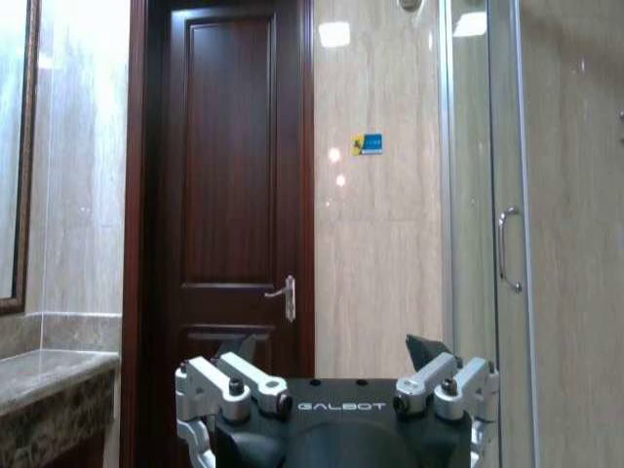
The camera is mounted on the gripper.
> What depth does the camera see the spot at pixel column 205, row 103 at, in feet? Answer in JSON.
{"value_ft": 4.9}
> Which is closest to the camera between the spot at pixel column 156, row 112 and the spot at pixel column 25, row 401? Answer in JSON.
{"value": "spot at pixel column 25, row 401"}
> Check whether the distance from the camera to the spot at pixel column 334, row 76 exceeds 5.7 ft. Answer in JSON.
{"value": false}
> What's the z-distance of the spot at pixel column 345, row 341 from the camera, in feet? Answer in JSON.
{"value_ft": 4.1}
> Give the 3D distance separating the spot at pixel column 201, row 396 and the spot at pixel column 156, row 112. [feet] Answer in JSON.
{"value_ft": 5.2}
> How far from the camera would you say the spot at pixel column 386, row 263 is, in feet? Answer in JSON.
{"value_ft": 4.2}
